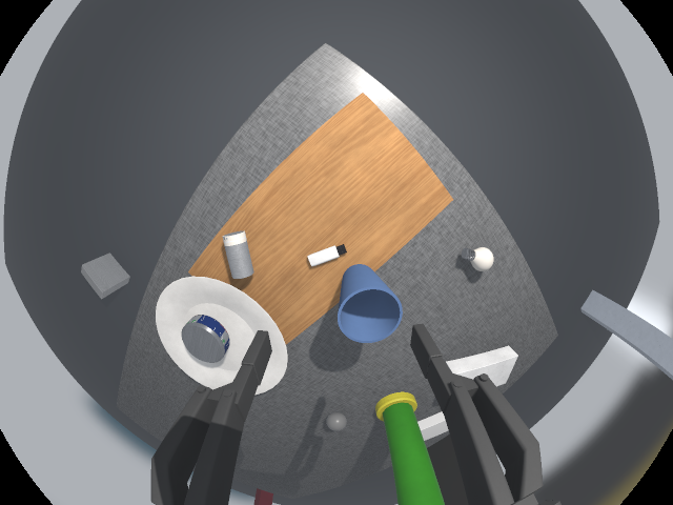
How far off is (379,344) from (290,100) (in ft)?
1.328

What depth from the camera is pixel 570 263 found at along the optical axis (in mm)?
1324

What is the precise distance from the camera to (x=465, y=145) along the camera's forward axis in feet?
3.574

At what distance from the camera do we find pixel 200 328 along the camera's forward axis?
0.319 m

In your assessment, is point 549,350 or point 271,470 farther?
point 549,350

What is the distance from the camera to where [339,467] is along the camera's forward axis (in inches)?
20.46

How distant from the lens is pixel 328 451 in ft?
1.588

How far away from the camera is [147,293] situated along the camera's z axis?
0.343m

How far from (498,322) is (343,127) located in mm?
454

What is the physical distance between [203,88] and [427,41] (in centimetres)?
131.0

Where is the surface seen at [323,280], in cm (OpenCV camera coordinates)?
(-1.9, 4.1, 34.4)

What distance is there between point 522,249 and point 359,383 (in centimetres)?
152.2

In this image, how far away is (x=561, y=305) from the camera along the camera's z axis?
1.435m

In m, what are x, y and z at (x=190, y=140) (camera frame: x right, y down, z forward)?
(-0.805, -0.619, 1.032)

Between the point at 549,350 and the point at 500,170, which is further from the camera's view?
the point at 549,350

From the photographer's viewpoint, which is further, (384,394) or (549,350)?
(549,350)

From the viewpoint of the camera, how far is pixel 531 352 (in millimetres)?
422
